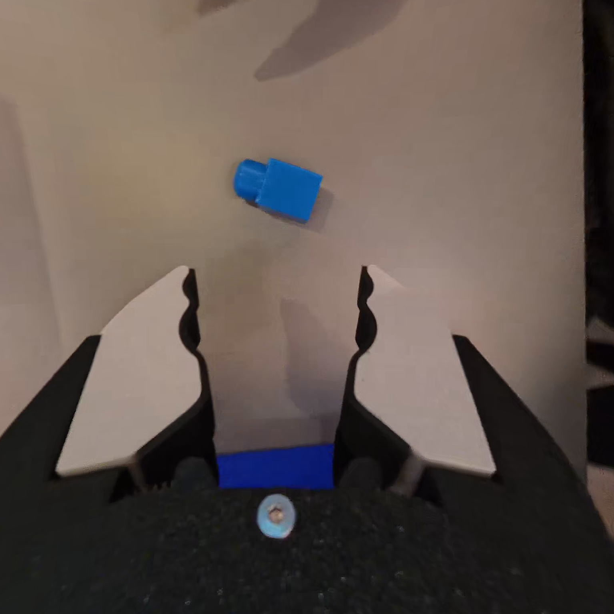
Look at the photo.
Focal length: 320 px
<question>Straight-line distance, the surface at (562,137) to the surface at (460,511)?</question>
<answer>30 cm</answer>
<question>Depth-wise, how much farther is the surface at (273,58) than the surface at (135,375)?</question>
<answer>15 cm</answer>
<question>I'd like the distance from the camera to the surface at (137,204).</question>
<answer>23 cm</answer>
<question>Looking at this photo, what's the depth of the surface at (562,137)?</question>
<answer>25 cm</answer>
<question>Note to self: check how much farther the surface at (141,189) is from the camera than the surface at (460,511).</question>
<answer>18 cm</answer>
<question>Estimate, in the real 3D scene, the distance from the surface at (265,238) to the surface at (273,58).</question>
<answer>13 cm</answer>
